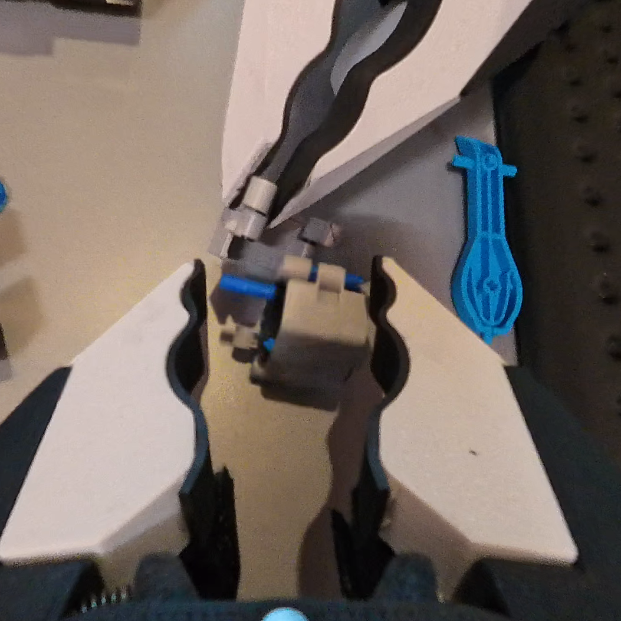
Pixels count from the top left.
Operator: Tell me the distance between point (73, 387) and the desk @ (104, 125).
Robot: ~13.7 centimeters
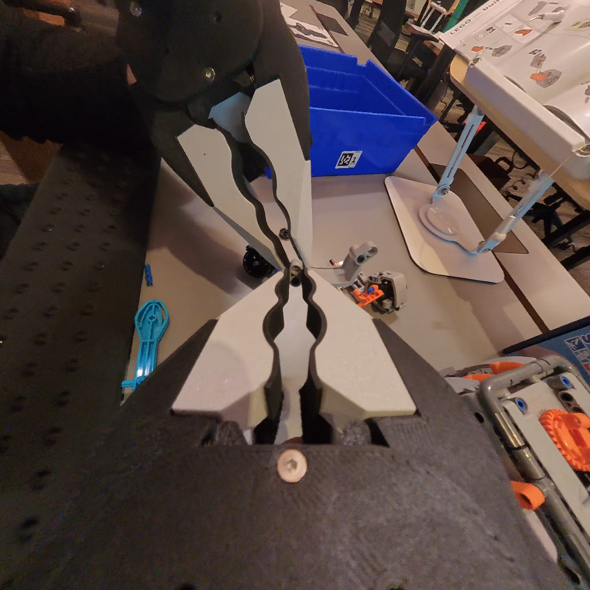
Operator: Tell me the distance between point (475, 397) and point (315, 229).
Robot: ~26.2 centimeters
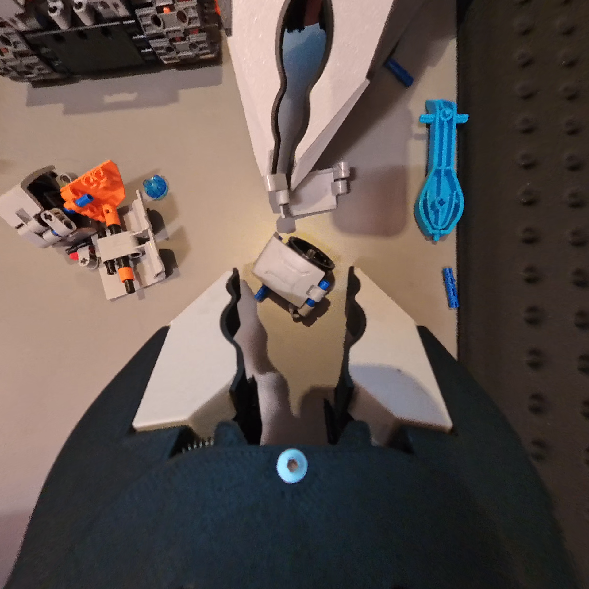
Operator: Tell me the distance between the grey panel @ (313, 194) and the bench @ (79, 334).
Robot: ~18.2 centimeters
